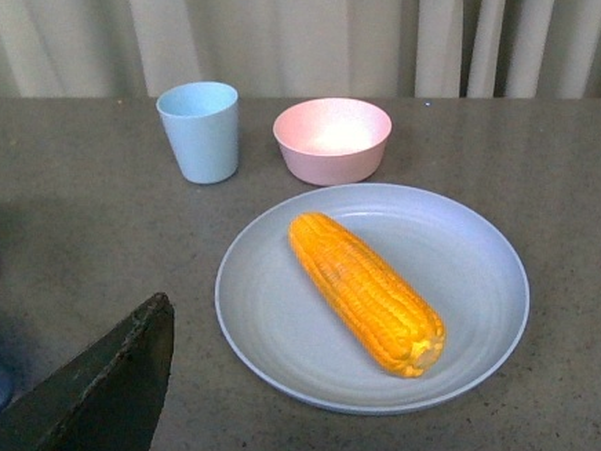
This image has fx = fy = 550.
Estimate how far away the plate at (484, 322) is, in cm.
38.9
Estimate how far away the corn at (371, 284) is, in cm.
37.7
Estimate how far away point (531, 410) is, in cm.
34.4
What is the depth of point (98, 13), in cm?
69.6
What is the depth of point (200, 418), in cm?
34.1
